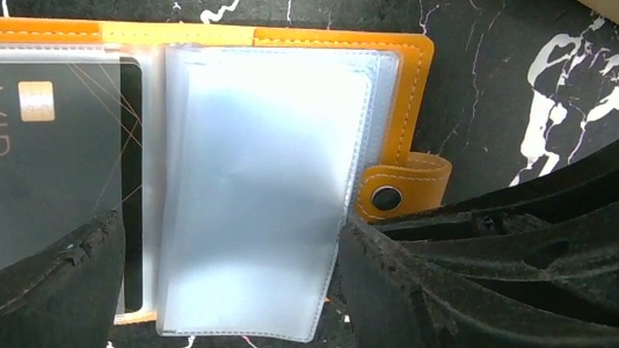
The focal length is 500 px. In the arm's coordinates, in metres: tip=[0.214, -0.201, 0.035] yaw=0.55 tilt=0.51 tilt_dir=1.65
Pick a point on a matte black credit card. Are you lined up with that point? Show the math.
Matte black credit card: pixel (33, 129)
Where the gripper would land: (228, 221)
Error right in the picture ≈ -0.052 m
Error up in the picture ≈ 0.031 m
Picture right, in the arm's axes = (cos(yaw), sin(yaw)) = (cos(0.55), sin(0.55)) = (0.853, 0.523)
Picture up, in the arm's axes = (-sin(yaw), cos(yaw)) = (-0.523, 0.853)
Move = error right * picture right + error up * picture up = -0.052 * (0.853, 0.523) + 0.031 * (-0.523, 0.853) = (-0.061, -0.001) m
Goal = tip + move = (0.214, -0.201) + (-0.061, -0.001) = (0.153, -0.202) m
Distance to move = sqrt((-0.061)^2 + (-0.001)^2) = 0.061 m
Lined up (within 0.02 m)? 0.061 >= 0.02, so no
